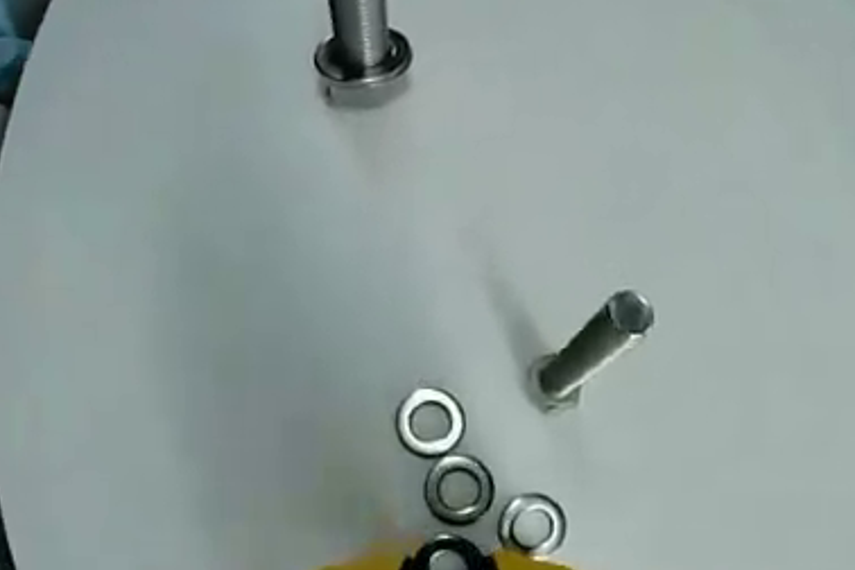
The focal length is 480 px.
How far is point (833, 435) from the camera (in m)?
0.132
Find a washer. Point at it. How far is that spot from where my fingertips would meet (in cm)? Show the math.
Where the fingertips would meet: pixel (469, 540), depth ~ 12.8 cm
Washer: pixel (426, 394), depth ~ 13.6 cm
Ahead = object depth - fingertip depth = 13.6 - 12.8 = 0.8 cm
Right of the fingertips ~ -1.2 cm
Down from the fingertips ~ -4.1 cm
Distance = sqrt(ahead**2 + right**2 + down**2) = sqrt(0.8**2 + (-1.2)**2 + (-4.1)**2) = 4.3 cm
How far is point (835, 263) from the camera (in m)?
0.152
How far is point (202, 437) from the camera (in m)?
0.132
